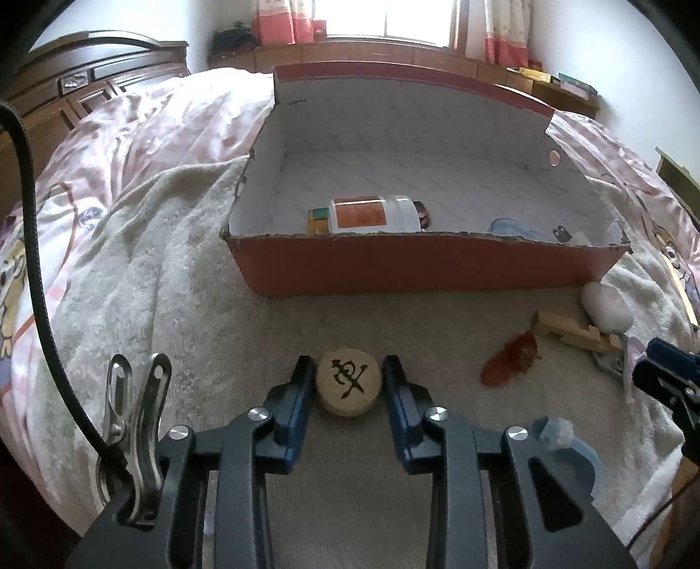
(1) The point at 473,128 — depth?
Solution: I'd say 20.8 cm.
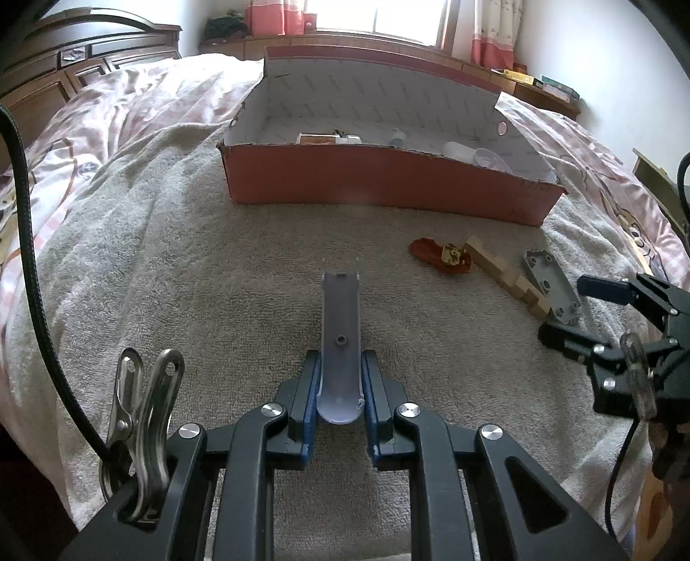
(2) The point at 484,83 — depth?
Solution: I'd say 22.2 cm.
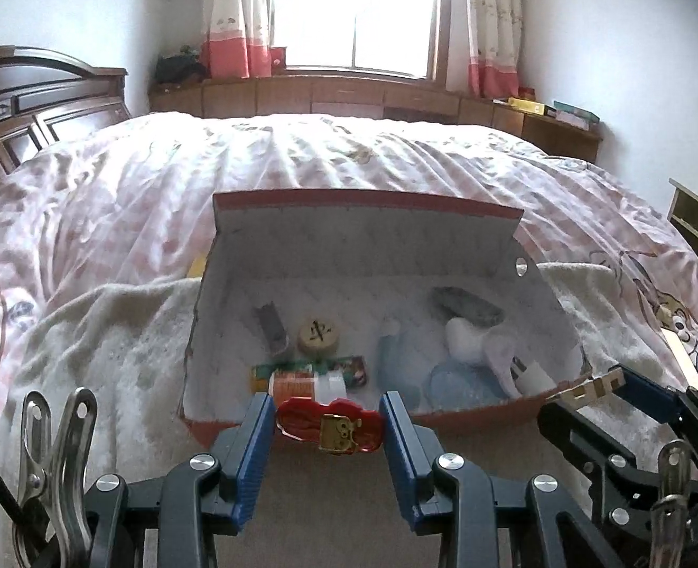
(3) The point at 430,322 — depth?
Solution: I'd say 27.2 cm.
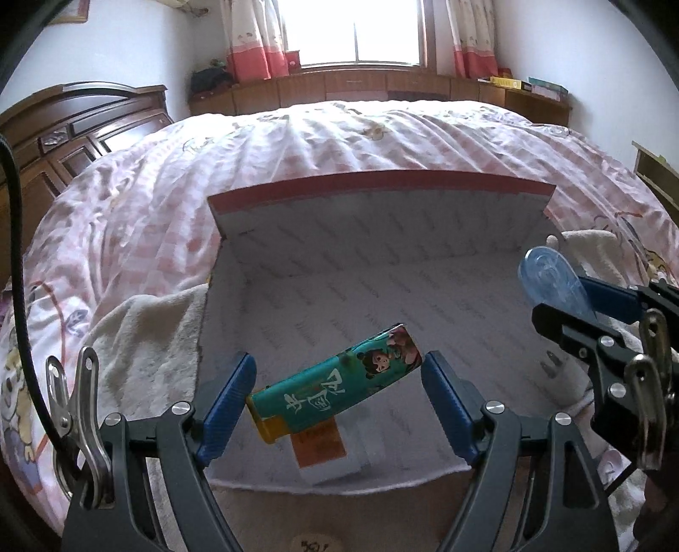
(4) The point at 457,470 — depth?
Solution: I'd say 11.8 cm.
